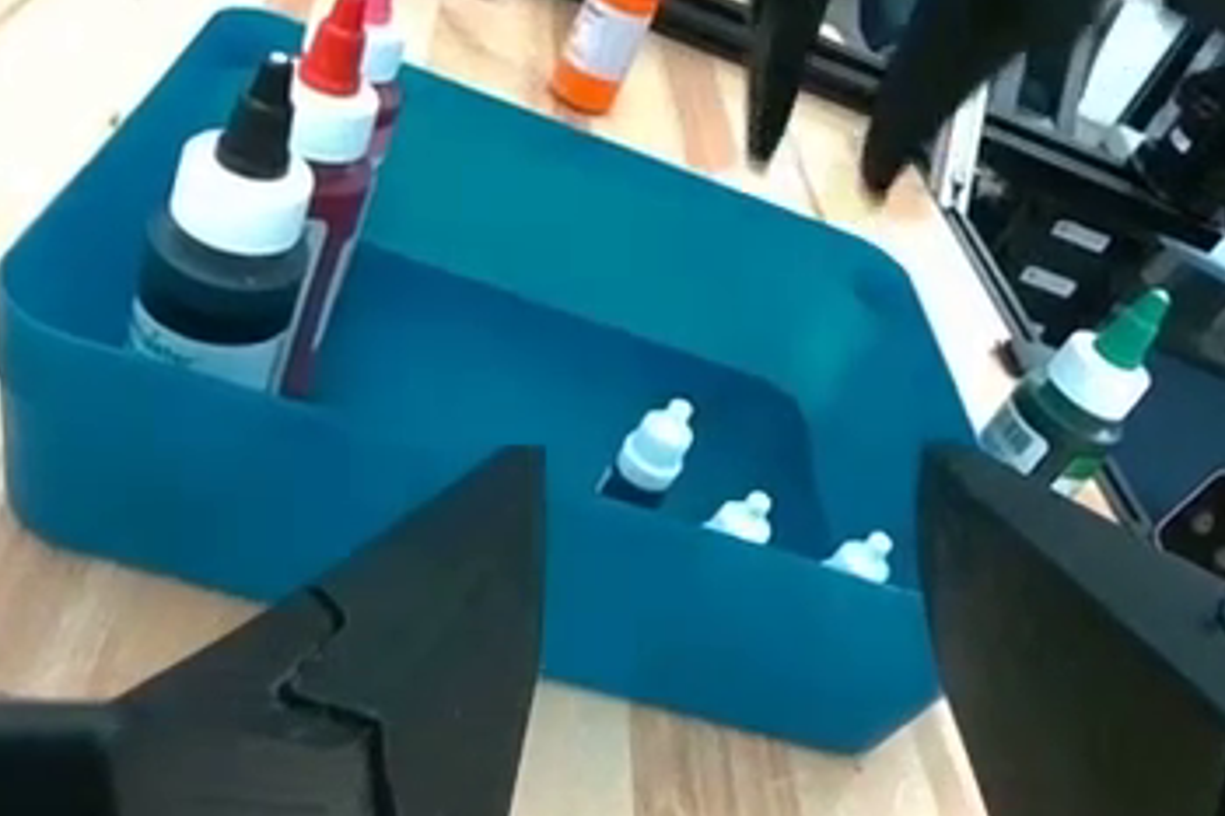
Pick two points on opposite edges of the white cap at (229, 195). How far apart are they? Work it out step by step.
Actual span ~ 2.7 cm
Edges: (177, 175), (301, 223)
Span in pixels = sqrt((301 - 177)**2 + (223 - 175)**2) = 133 px
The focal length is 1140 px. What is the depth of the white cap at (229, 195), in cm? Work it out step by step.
Distance = focal length * actual span / span in pixels = 1140 * 2.7 / 133 = 23.1 cm
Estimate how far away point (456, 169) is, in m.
0.400
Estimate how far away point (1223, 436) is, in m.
1.380
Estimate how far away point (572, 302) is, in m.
0.430
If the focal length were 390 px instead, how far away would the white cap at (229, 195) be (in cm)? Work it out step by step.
Distance = focal length * actual span / span in pixels = 390 * 2.7 / 133 = 7.9 cm
